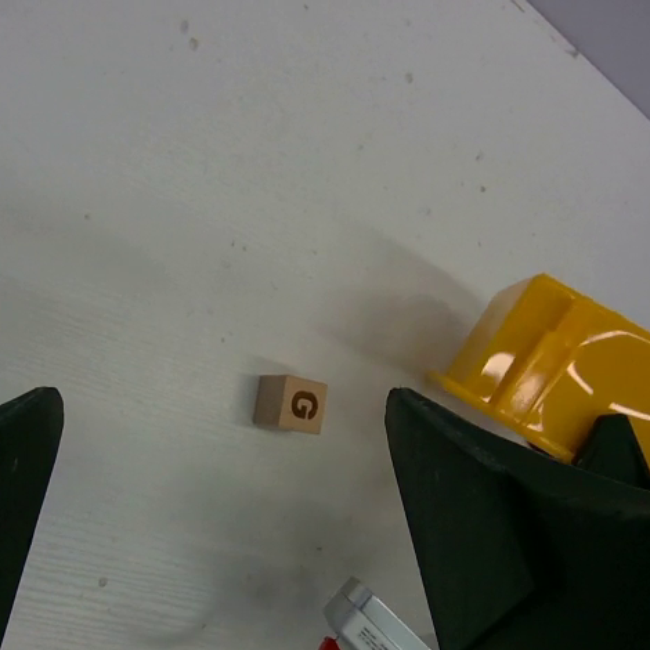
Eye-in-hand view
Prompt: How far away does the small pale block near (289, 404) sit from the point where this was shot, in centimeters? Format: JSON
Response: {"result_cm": 30.4}

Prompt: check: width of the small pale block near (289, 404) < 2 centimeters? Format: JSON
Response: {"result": false}

